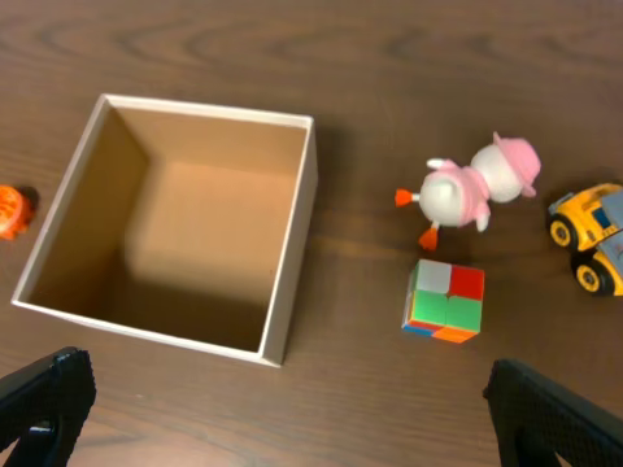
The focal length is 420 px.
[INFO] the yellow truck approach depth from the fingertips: 21.1 centimeters
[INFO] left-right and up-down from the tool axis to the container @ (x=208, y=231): Left: 7.9 centimeters, down: 10.0 centimeters
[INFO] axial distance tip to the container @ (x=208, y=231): 30.4 centimeters
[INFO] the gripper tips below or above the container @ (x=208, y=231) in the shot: Below
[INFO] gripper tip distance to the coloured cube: 25.4 centimeters
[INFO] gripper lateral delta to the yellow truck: Right: 24.9 centimeters
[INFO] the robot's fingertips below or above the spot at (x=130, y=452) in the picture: Above
